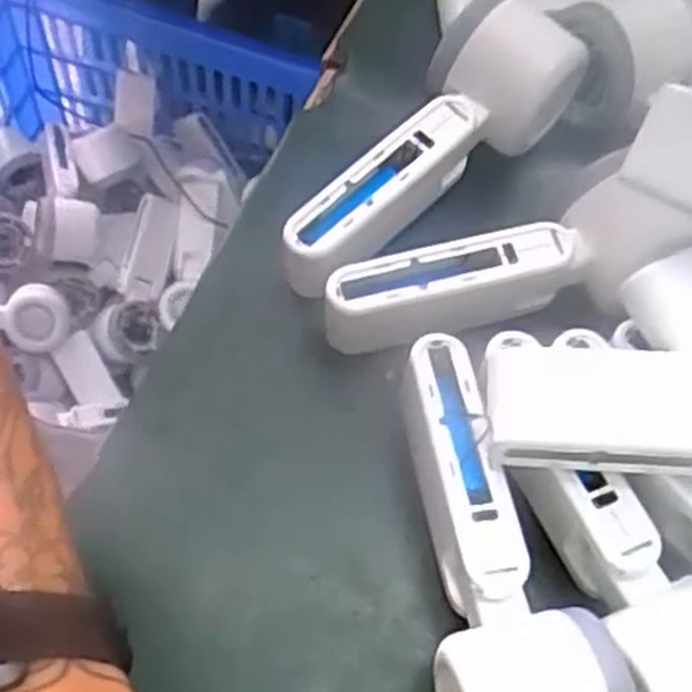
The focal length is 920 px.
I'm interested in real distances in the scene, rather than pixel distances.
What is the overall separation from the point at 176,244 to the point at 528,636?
628mm

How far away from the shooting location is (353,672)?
335 mm

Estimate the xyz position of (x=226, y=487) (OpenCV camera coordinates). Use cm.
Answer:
(-4.7, 5.6, 35.9)

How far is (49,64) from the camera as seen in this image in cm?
91.7

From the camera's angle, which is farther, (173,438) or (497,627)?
(173,438)

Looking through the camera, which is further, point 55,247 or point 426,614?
point 55,247

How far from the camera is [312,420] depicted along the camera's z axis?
374 mm

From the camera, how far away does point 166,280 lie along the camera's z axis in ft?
2.827

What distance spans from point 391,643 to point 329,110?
9.62 inches

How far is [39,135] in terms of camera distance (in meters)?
0.963

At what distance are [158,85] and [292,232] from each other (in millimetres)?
599

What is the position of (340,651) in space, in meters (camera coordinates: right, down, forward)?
(-0.002, 0.114, 0.336)

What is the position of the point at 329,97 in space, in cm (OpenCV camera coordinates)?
(-0.8, -11.7, 44.4)

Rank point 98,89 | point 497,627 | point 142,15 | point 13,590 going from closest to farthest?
1. point 13,590
2. point 497,627
3. point 142,15
4. point 98,89

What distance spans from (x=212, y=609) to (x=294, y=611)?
3.0 centimetres

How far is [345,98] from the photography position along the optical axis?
44.2 cm

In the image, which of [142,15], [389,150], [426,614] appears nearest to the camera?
[426,614]

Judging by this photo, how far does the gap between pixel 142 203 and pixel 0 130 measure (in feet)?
0.553

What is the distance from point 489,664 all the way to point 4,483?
0.167 meters

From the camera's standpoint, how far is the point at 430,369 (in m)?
0.351

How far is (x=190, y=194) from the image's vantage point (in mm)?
880

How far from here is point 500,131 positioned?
0.418 metres

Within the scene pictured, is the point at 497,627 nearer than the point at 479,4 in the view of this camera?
Yes
